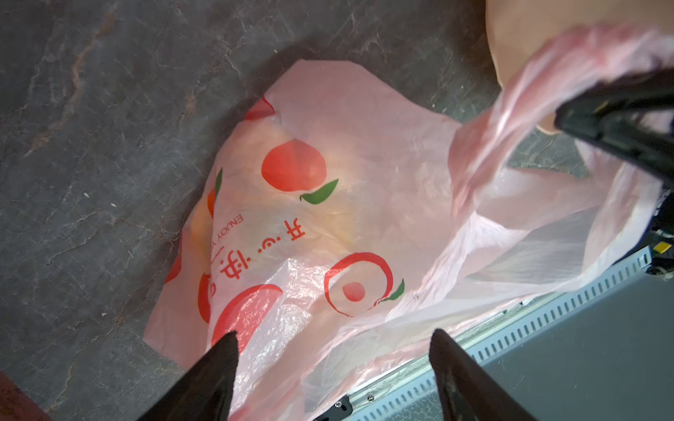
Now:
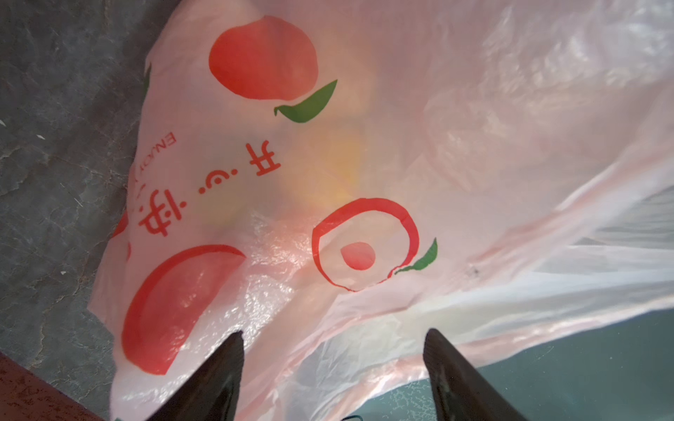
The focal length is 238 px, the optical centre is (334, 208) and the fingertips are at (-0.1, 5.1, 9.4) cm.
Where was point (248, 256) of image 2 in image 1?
[284, 292]
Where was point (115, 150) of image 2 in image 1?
[168, 214]
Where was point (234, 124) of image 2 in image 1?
[277, 208]
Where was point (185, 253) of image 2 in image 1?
[249, 290]
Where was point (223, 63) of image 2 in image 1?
[269, 170]
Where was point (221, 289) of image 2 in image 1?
[266, 315]
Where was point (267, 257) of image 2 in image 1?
[295, 293]
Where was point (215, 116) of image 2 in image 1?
[265, 203]
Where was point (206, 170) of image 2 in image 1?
[262, 238]
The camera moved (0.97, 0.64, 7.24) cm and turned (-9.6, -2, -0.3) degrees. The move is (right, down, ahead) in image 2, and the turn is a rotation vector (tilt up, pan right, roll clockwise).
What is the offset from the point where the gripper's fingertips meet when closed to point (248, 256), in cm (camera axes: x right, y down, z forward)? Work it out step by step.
Match in image 1: (284, 292)
Lens distortion: small
Without the rotation = (284, 292) rotated by (9.6, 2, 0.3) degrees = (294, 249)
Shift in x = 294 − 248 = 46 px
Pixels from centre = 294 − 334 = -40 px
Depth = (focal length × move right − pixels from centre × move ahead) ÷ shift = (238 × 0.97 − (-40) × 7.24) ÷ 46 = (230.86 − (-289.6)) ÷ 46 = 520.46 ÷ 46 = 11.3 cm
Right of the camera ≈ -4.1 cm
Down from the camera ≈ 2.1 cm
From the fingertips = (right, down, depth) − fingertips = (-4.1, 2.1, 11.3) − (-0.1, 5.1, 9.4) = (-4.0, -3.0, 1.9) cm
Is that point where the fingertips would close? no
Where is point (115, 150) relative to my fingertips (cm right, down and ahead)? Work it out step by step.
Match in image 1: (168, 214)
Lens distortion: small
Without the rotation = (168, 214) rotated by (9.6, 2, 0.3) degrees = (179, 173)
Shift in x = 179 − 115 = 64 px
Pixels from centre = 179 − 334 = -155 px
Depth = (focal length × move right − pixels from centre × move ahead) ÷ shift = (238 × 0.97 − (-155) × 7.24) ÷ 64 = (230.86 − (-1122.2)) ÷ 64 = 1353.06 ÷ 64 = 21.1 cm
Right of the camera ≈ -19.5 cm
Down from the camera ≈ -4.9 cm
From the fingertips = (right, down, depth) − fingertips = (-19.5, -4.9, 21.1) − (-0.1, 5.1, 9.4) = (-19.4, -10.0, 11.7) cm
Is that point where the fingertips would close? no
